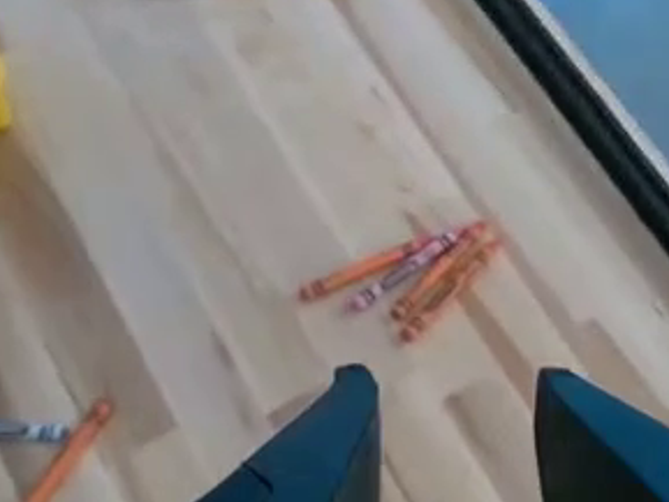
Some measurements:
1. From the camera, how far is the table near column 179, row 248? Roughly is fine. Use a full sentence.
The depth of the table near column 179, row 248 is 46 cm.
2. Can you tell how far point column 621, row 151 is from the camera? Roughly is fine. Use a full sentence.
The photo places point column 621, row 151 at a depth of 49 cm.
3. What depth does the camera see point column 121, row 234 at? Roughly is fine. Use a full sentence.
From the look of it, point column 121, row 234 is 46 cm from the camera.
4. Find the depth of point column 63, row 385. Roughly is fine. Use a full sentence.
The estimated depth of point column 63, row 385 from the camera is 43 cm.
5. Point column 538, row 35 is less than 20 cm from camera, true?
No
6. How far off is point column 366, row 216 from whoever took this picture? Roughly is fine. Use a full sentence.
The estimated depth of point column 366, row 216 from the camera is 48 cm.
